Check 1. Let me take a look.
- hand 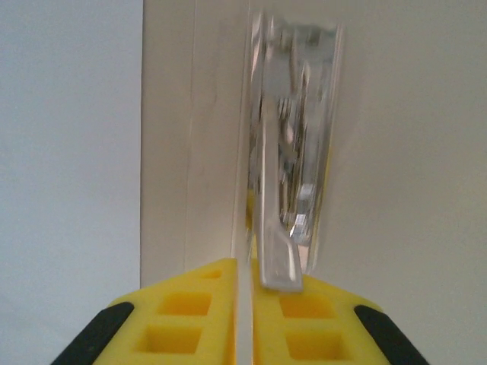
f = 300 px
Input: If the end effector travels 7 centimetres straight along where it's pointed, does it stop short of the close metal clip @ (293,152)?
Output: No.
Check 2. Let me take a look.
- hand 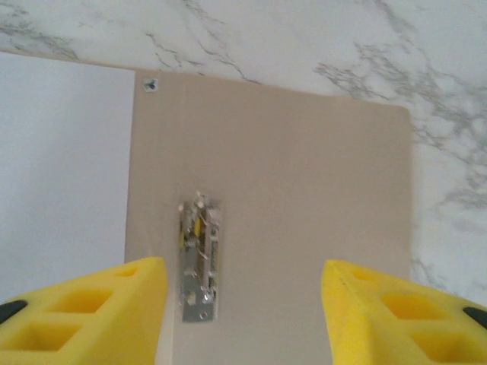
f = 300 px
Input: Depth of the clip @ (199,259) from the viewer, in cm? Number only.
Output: 24.4
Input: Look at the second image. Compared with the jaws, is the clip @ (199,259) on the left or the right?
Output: left
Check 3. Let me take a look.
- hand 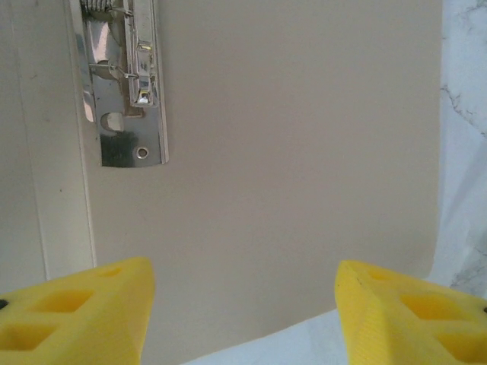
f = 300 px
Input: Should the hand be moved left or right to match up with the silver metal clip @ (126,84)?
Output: left
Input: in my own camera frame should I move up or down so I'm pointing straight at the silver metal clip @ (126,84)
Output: up
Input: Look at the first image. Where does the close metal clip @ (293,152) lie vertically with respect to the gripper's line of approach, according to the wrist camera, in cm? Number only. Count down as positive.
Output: -2.4
